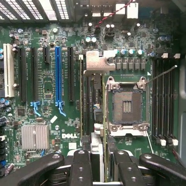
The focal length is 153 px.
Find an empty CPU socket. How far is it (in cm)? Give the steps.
Position in the image: (126, 105)
Opposite edges: (127, 90), (127, 123)
Size in pixels = 123 - 90 = 33 px
True size ≈ 5.7 cm
Distance = focal length · true size / size in pixels = 153 · 5.7 / 33 = 26.4 cm
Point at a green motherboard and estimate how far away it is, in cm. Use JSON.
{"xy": [49, 83], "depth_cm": 26.0}
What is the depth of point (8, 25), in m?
0.254
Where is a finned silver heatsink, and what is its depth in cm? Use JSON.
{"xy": [35, 136], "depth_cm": 25.8}
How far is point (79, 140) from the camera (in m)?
0.267
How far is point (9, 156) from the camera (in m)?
0.265
